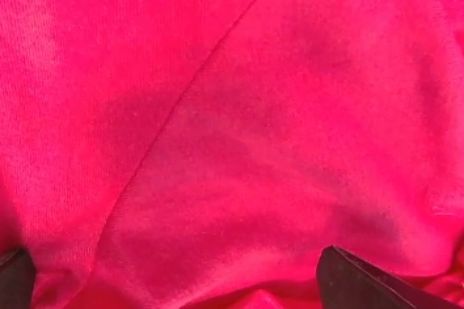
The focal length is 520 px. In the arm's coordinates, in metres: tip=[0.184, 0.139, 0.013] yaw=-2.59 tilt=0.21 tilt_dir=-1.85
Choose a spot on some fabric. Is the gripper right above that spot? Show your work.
Fabric: pixel (177, 81)
Where the gripper would land: (169, 255)
Gap right in the picture ≈ 0.003 m
Gap up in the picture ≈ 0.053 m
Picture right, in the arm's axes = (cos(yaw), sin(yaw)) = (cos(-2.59), sin(-2.59)) = (-0.852, -0.524)
Picture up, in the arm's axes = (-sin(yaw), cos(yaw)) = (0.524, -0.852)
Move = gap right · picture right + gap up · picture up = 0.003 · (-0.852, -0.524) + 0.053 · (0.524, -0.852) = (0.025, -0.047) m
Goal = tip + move = (0.184, 0.139) + (0.025, -0.047) = (0.209, 0.092) m
Distance to move = √(0.025² + (-0.047)²) = 0.053 m
Lined up (within 0.02 m)? 0.053 ≥ 0.02, so no
